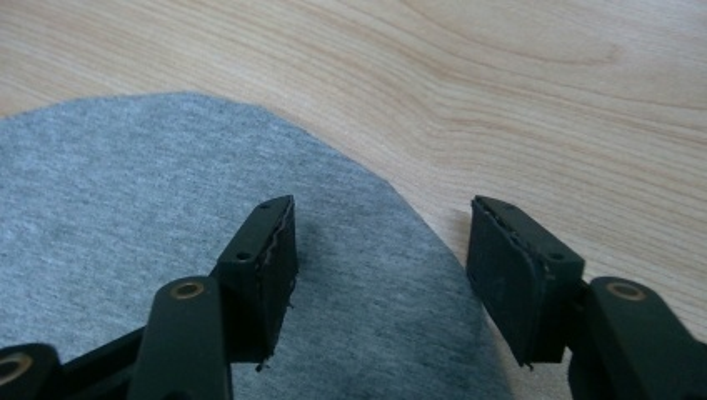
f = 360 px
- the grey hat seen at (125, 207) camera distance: 11.5 centimetres
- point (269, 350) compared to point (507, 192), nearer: Point (269, 350)
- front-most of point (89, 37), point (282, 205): Point (282, 205)
